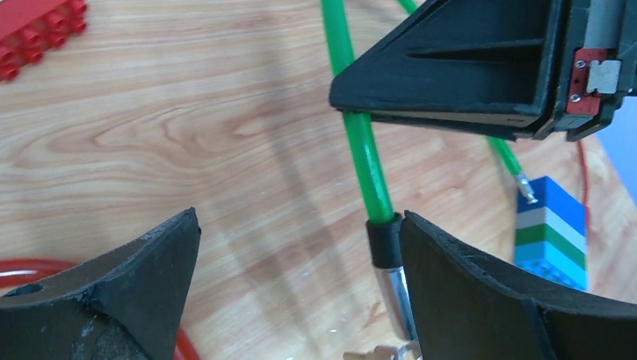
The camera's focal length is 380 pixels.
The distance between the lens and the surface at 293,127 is 28.3cm.
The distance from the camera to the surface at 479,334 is 8.5cm.
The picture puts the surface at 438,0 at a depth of 14.1cm.
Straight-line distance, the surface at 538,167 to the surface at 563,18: 38.3cm.
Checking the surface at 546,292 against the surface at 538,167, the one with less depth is the surface at 546,292.
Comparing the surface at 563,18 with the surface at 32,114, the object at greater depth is the surface at 32,114.
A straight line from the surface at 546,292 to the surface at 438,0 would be 10.9cm long.
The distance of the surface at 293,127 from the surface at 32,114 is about 16.0cm.
